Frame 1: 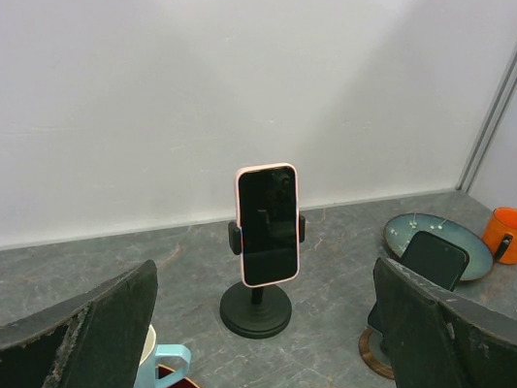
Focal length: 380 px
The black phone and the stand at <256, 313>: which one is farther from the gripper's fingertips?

the stand

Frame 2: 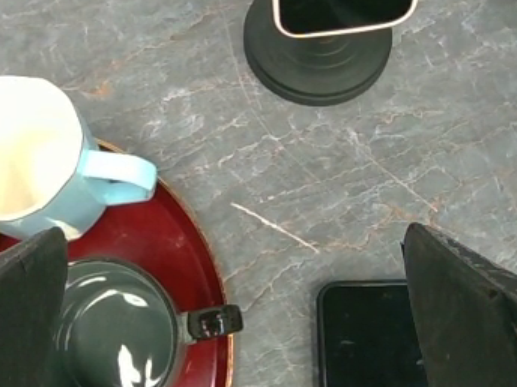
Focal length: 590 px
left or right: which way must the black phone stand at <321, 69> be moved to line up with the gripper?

left

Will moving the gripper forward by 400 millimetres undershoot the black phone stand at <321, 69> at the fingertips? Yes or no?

no

